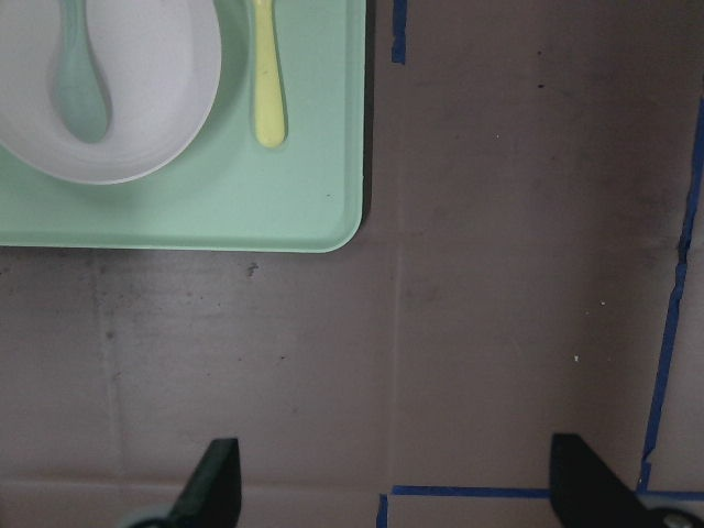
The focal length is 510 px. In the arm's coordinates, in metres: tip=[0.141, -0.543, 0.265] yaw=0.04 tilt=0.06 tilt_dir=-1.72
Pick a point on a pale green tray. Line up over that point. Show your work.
Pale green tray: at (231, 193)
Where the gripper would land: (375, 283)
Error right in the image ≈ -0.113 m
Error up in the image ≈ 0.077 m
Image right, in the arm's axes = (cos(yaw), sin(yaw)) = (cos(0.04), sin(0.04)) = (0.999, 0.040)
Image up, in the arm's axes = (-sin(yaw), cos(yaw)) = (-0.040, 0.999)
Move = error right × image right + error up × image up = -0.113 × (0.999, 0.040) + 0.077 × (-0.040, 0.999) = (-0.116, 0.072) m
New position = tip + move = (0.141, -0.543) + (-0.116, 0.072) = (0.025, -0.471) m
Distance to move = √((-0.116)² + 0.072²) = 0.137 m
Lined up before moving (within 0.02 m)? 0.137 ≥ 0.02, so no
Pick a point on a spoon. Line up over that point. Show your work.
Spoon: at (77, 85)
Where the gripper would land: (375, 283)
Error right in the image ≈ -0.223 m
Error up in the image ≈ 0.160 m
Image right, in the arm's axes = (cos(yaw), sin(yaw)) = (cos(0.04), sin(0.04)) = (0.999, 0.040)
Image up, in the arm's axes = (-sin(yaw), cos(yaw)) = (-0.040, 0.999)
Move = error right × image right + error up × image up = -0.223 × (0.999, 0.040) + 0.160 × (-0.040, 0.999) = (-0.229, 0.151) m
New position = tip + move = (0.141, -0.543) + (-0.229, 0.151) = (-0.088, -0.392) m
Distance to move = √((-0.229)² + 0.151²) = 0.274 m
Lined up before moving (within 0.02 m)? 0.274 ≥ 0.02, so no
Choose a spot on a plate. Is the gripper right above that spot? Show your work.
Plate: at (157, 50)
Where the gripper would land: (375, 283)
Error right in the image ≈ -0.159 m
Error up in the image ≈ 0.183 m
Image right, in the arm's axes = (cos(yaw), sin(yaw)) = (cos(0.04), sin(0.04)) = (0.999, 0.040)
Image up, in the arm's axes = (-sin(yaw), cos(yaw)) = (-0.040, 0.999)
Move = error right × image right + error up × image up = -0.159 × (0.999, 0.040) + 0.183 × (-0.040, 0.999) = (-0.166, 0.176) m
New position = tip + move = (0.141, -0.543) + (-0.166, 0.176) = (-0.025, -0.367) m
Distance to move = √((-0.166)² + 0.176²) = 0.242 m
Lined up (within 0.02 m)? 0.242 ≥ 0.02, so no
